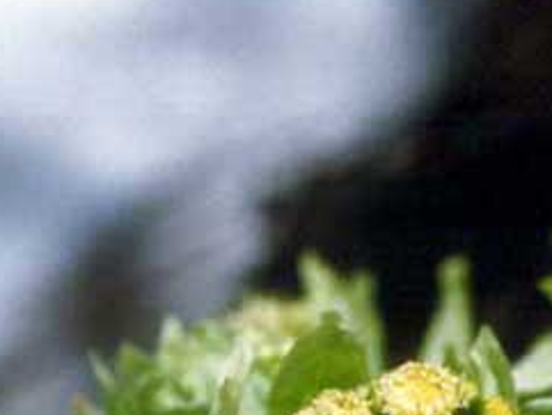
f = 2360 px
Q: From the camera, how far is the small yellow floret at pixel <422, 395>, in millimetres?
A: 468
